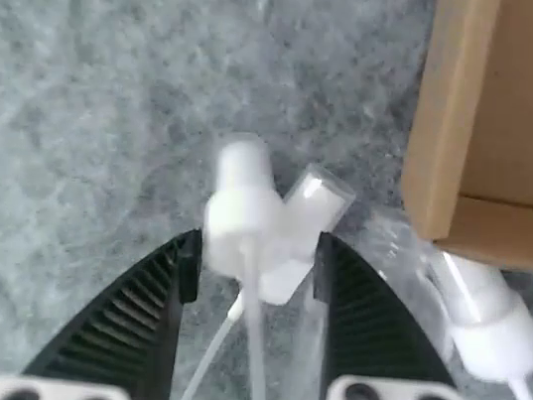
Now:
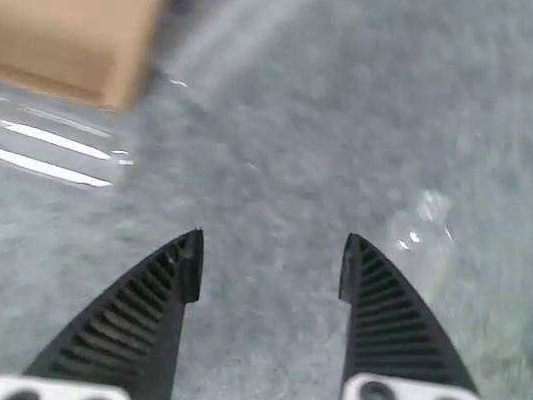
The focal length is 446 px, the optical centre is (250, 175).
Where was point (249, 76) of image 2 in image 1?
out of view
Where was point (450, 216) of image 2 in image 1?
out of view
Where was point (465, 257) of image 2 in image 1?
out of view
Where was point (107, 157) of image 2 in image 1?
out of view
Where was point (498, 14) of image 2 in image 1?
out of view
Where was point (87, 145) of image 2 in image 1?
out of view
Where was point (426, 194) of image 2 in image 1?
out of view
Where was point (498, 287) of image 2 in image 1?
out of view
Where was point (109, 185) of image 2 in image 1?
out of view
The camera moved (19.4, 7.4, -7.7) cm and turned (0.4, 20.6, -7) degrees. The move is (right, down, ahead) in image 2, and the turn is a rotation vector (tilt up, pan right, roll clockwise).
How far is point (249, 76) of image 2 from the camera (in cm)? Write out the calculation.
Match in image 1: out of view, so can't triangulate
Depth by eye ≈ 24.6 cm
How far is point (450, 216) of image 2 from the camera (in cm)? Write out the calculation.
Match in image 1: out of view, so can't triangulate
Depth by eye ≈ 26.9 cm
